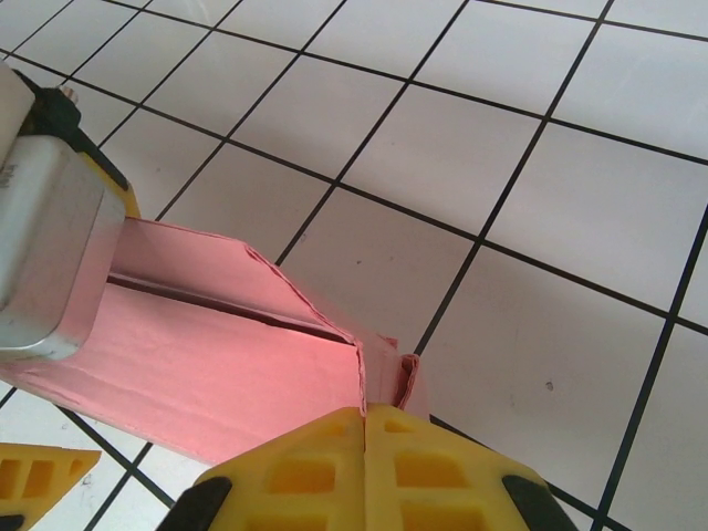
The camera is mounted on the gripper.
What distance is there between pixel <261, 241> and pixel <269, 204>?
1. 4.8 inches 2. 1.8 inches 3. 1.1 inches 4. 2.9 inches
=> 3.
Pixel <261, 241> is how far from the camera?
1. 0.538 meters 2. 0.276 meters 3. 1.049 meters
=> 2.
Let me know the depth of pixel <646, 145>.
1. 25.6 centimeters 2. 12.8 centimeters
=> 1.
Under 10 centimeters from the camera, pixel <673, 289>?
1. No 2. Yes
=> 1.
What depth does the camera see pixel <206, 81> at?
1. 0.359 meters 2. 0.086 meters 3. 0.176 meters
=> 1.
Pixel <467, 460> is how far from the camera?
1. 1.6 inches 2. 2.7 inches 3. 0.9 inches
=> 2.
